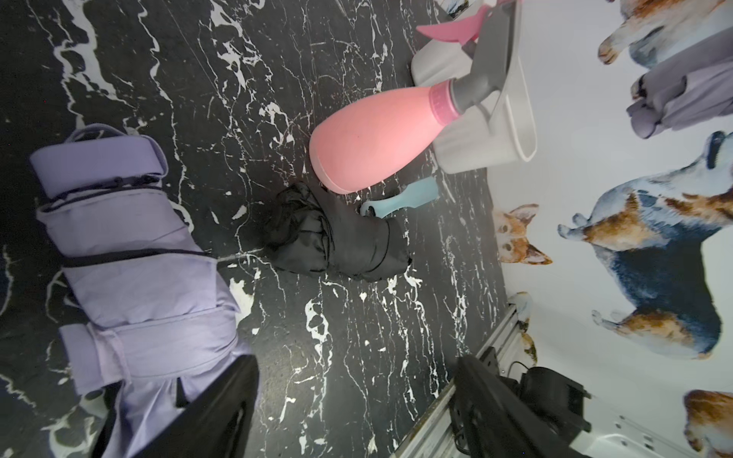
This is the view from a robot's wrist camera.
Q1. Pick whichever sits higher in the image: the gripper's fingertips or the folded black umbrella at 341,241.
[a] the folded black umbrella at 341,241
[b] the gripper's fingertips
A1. [a]

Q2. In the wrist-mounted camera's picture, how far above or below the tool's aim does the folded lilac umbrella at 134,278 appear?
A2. up 6 mm

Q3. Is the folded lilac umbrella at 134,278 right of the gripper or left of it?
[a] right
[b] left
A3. [b]

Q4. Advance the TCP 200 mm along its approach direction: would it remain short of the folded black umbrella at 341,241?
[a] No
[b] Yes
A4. [a]

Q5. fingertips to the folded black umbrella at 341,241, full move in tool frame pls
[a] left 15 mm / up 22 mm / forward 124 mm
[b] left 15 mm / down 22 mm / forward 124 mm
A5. [b]

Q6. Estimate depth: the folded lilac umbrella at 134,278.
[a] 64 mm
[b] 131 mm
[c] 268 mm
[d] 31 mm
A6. [b]

